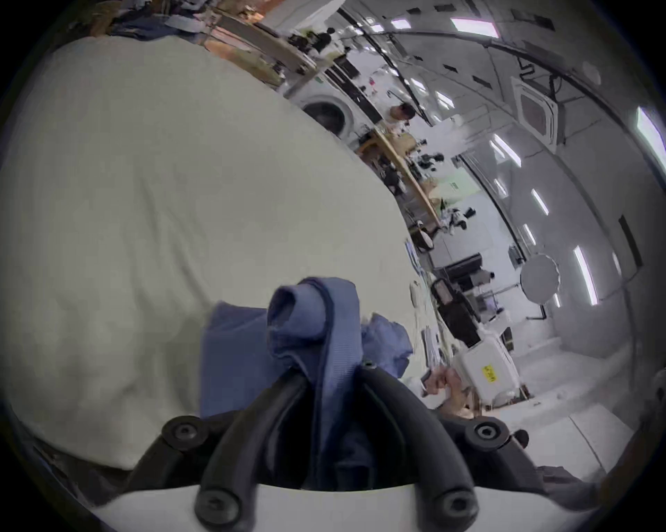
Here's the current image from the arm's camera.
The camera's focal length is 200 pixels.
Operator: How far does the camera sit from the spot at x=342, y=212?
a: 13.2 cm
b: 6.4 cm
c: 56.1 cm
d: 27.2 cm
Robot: c: 56.1 cm
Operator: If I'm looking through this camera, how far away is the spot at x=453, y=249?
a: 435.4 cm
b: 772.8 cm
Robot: a: 435.4 cm
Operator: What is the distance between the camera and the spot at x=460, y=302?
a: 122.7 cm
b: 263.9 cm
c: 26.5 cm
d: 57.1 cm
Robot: c: 26.5 cm
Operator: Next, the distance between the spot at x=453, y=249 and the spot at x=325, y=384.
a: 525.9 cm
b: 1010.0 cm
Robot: a: 525.9 cm
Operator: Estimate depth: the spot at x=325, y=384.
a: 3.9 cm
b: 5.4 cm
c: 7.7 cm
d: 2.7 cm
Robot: c: 7.7 cm
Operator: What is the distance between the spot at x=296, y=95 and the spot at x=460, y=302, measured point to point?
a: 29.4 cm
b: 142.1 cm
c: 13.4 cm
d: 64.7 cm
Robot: b: 142.1 cm
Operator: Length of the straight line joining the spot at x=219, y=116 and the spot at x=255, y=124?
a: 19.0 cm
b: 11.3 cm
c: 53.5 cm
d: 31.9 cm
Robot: b: 11.3 cm
